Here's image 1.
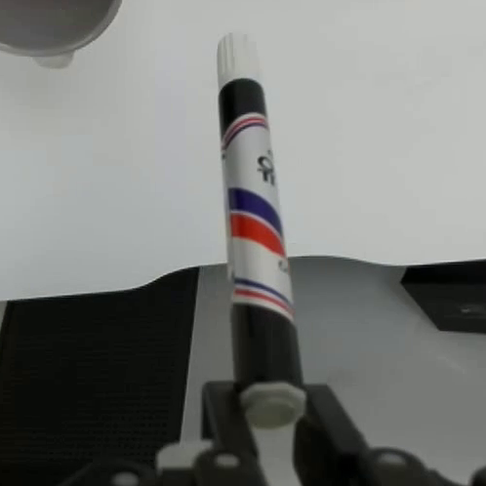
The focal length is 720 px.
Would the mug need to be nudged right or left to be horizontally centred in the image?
Right.

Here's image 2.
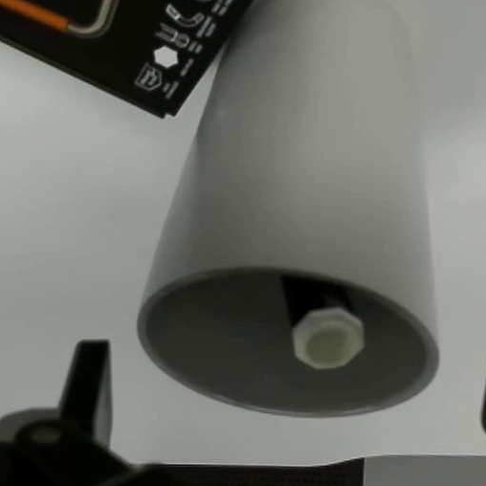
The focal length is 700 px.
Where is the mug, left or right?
Right.

